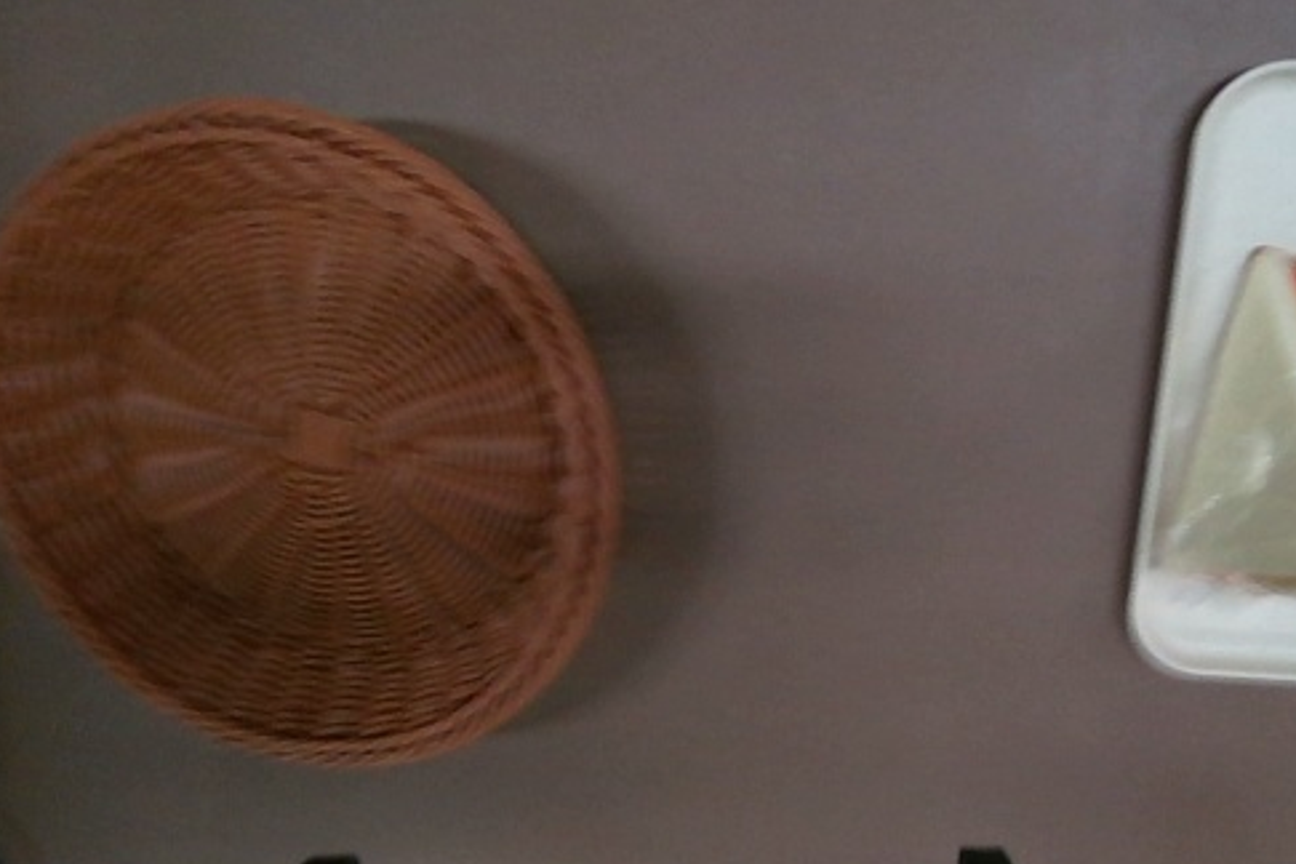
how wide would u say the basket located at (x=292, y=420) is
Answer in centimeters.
29cm
